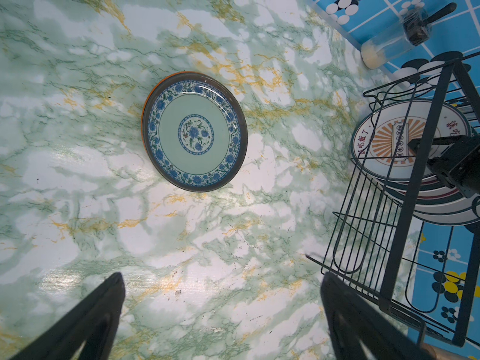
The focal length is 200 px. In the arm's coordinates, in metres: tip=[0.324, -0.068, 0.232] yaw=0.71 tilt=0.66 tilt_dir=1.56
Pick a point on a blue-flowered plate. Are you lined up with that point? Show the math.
Blue-flowered plate: pixel (194, 128)
Going straight down, the gripper lands at: (150, 208)
Gap right in the image: about 0.056 m
Gap up in the image: about 0.106 m
Image right, in the arm's axes = (cos(yaw), sin(yaw)) = (cos(0.71), sin(0.71)) = (0.758, 0.652)
Image up, in the arm's axes = (-sin(yaw), cos(yaw)) = (-0.652, 0.758)
Move = gap right * image right + gap up * image up = 0.056 * (0.758, 0.652) + 0.106 * (-0.652, 0.758) = (-0.027, 0.117) m
Goal = tip + move = (0.324, -0.068) + (-0.027, 0.117) = (0.297, 0.049) m
Distance to move = sqrt((-0.027)^2 + 0.117^2) = 0.120 m
Lined up (within 0.02 m)? 0.120 >= 0.02, so no
